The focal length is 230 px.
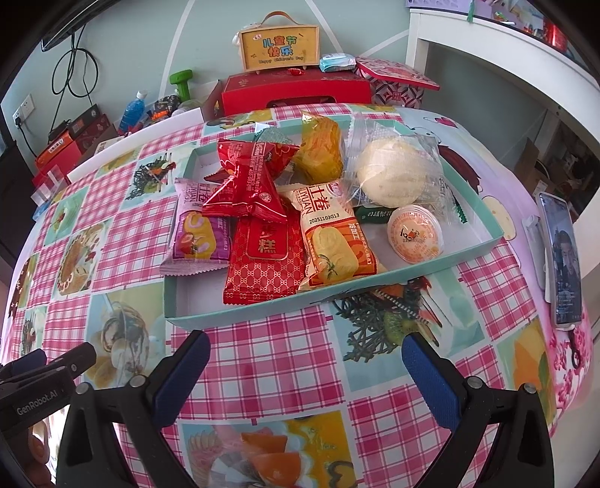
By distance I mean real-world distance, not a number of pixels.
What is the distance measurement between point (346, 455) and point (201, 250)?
0.586 ft

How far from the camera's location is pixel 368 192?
6.26 inches

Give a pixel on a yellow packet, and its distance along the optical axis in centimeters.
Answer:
[322,150], 19.8 centimeters

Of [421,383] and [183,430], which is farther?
[183,430]

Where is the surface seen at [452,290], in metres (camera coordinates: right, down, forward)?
(0.123, 0.021, 0.162)

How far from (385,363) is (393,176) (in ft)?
0.420

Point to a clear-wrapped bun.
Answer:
[392,174]

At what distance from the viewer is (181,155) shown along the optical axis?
289 millimetres

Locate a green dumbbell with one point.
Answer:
(182, 84)

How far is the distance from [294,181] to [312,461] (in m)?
0.236

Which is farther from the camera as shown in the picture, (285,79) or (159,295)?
(285,79)

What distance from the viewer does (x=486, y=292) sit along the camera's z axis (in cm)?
15.6

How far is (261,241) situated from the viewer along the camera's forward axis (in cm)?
17.8

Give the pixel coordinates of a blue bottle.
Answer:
[131,110]

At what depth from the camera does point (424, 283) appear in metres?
0.169

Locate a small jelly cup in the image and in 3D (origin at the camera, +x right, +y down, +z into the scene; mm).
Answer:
(414, 233), at (86, -24, 164)

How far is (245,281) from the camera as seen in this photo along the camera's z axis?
0.527 ft

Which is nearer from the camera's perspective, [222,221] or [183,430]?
[183,430]

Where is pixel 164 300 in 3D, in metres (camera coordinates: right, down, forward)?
(-0.099, 0.026, 0.141)

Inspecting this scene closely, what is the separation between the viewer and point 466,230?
0.626 feet

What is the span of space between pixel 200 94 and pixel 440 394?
0.805 meters

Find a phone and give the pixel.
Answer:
[562,259]

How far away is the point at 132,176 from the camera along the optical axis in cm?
27.9
